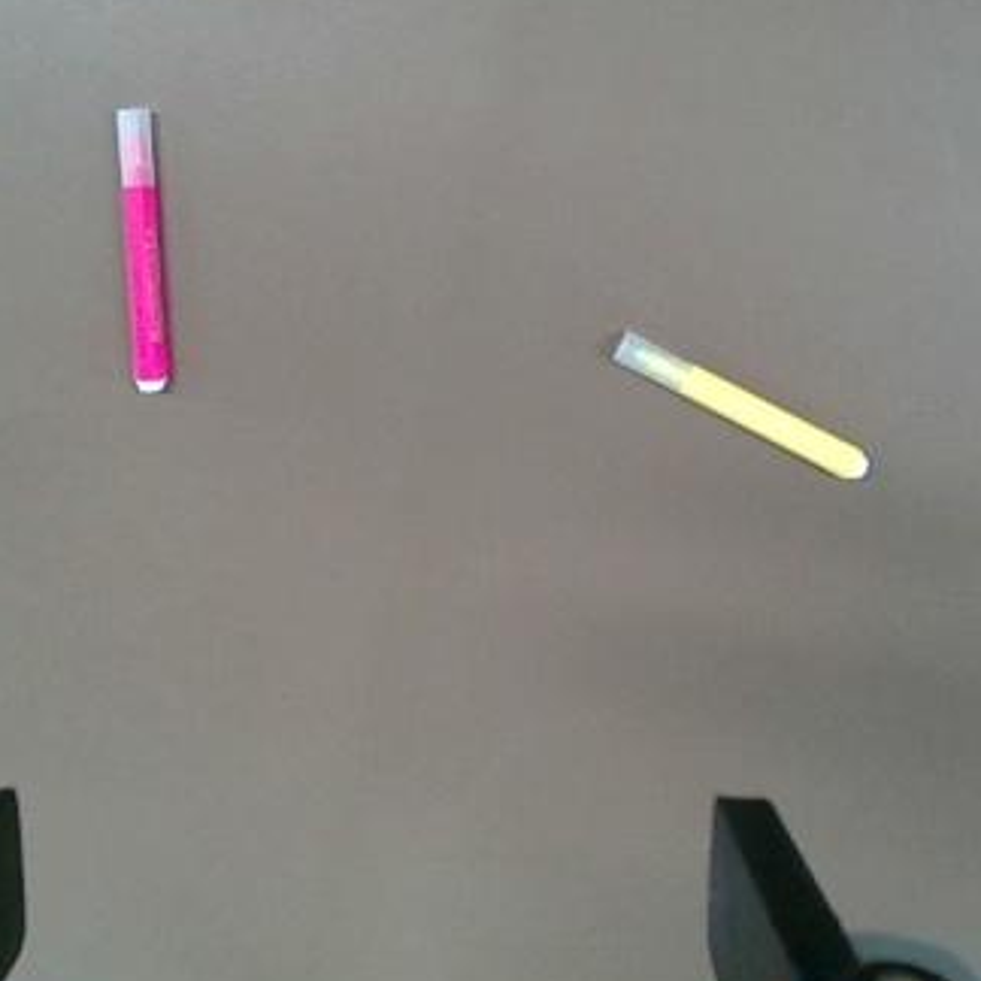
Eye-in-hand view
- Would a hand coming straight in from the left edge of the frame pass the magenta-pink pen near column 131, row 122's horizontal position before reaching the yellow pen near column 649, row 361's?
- yes
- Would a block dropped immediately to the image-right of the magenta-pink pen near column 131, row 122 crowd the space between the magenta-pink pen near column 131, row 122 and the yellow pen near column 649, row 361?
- yes
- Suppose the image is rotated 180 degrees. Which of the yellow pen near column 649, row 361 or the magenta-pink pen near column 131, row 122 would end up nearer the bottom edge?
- the magenta-pink pen
